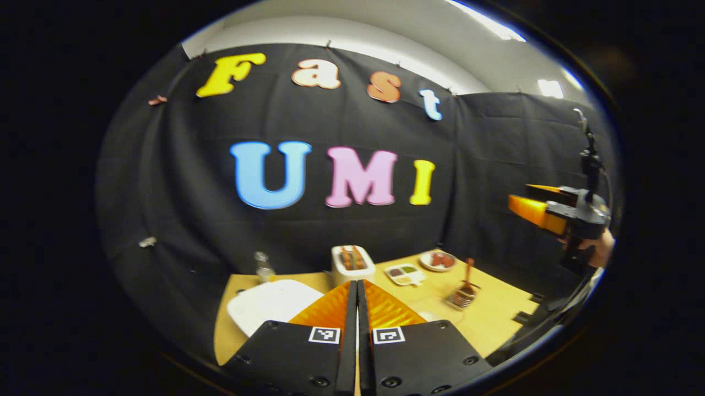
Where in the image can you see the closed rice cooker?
(269, 302)

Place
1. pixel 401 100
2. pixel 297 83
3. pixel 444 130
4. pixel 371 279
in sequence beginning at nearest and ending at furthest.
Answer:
pixel 371 279 < pixel 297 83 < pixel 401 100 < pixel 444 130

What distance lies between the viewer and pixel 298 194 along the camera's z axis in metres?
0.714

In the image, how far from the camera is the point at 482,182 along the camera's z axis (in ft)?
3.126

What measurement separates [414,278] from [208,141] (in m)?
1.105

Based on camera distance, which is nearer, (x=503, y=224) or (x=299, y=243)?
(x=299, y=243)

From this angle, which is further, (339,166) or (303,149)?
(339,166)

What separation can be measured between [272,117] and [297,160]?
24.6 centimetres

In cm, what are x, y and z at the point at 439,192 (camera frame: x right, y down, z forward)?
(57.9, -5.8, 108.1)

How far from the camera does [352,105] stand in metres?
0.749

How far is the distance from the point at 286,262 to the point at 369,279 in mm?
408

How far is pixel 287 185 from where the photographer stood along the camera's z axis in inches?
27.14

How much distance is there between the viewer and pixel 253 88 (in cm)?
53.5

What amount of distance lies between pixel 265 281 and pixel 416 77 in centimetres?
155.5

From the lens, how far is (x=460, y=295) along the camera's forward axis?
0.462 m

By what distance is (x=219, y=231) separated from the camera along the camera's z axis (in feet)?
1.904

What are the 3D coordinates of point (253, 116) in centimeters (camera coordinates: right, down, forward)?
(-41.6, -39.6, 57.3)

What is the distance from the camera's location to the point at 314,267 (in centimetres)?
79.2
